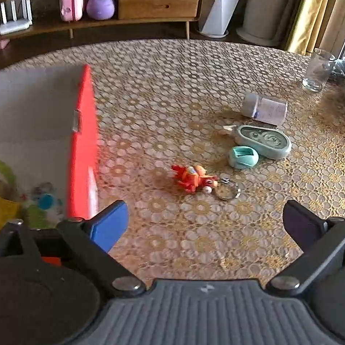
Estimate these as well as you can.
Do you know how wide the small teal case at (x=242, y=157) is? Reply in plain English.
Answer:
To fit around the small teal case at (x=242, y=157), the fingers should spread 0.040 metres.
I want the one farther from the camera, the small teal case at (x=242, y=157) or the white bottle at (x=265, y=110). Reply in plain English.
Answer:
Of the pair the small teal case at (x=242, y=157) and the white bottle at (x=265, y=110), the one farther out is the white bottle.
The white bottle at (x=265, y=110) from the longer oval teal case at (x=265, y=140), distance? Reply in plain English.
Answer:
The direct distance between the white bottle at (x=265, y=110) and the longer oval teal case at (x=265, y=140) works out to 0.052 metres.
